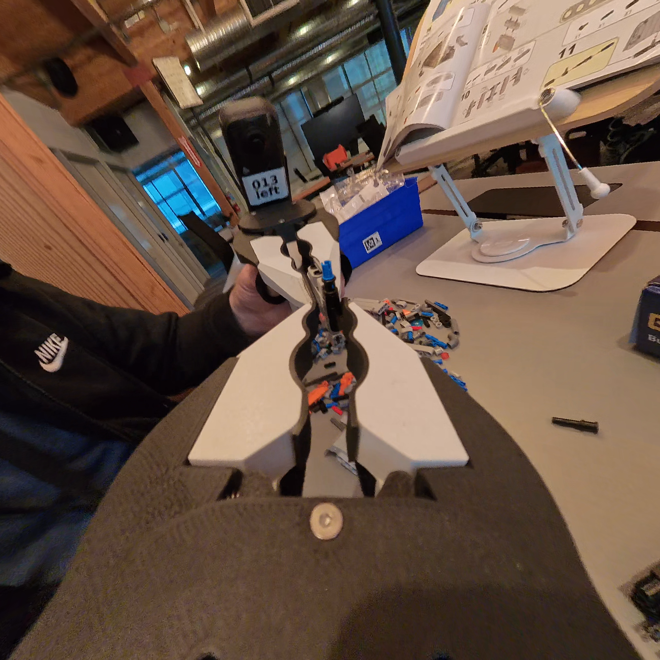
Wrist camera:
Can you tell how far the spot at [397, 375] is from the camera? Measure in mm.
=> 87 millimetres
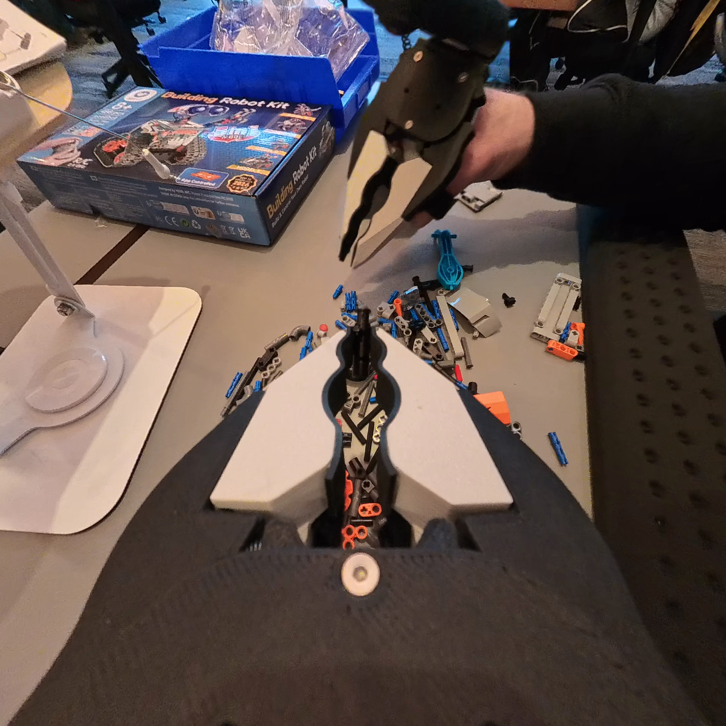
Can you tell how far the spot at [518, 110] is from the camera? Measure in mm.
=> 241 millimetres
